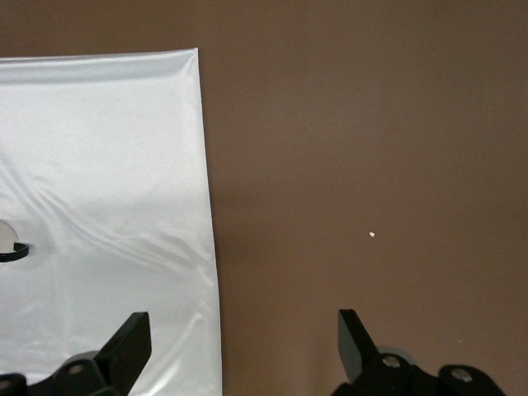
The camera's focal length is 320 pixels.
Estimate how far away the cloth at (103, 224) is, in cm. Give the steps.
Actual span ≈ 37.0 cm
Edge pixels: (12, 226), (211, 222)
Span in the image = √((211 − 12)² + (226 − 222)²) = 199 px
Depth = focal length × actual span / span in the image = 320 × 37.0 / 199 = 59.5 cm
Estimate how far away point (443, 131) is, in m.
0.583
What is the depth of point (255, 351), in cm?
63.4
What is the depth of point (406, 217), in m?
0.603
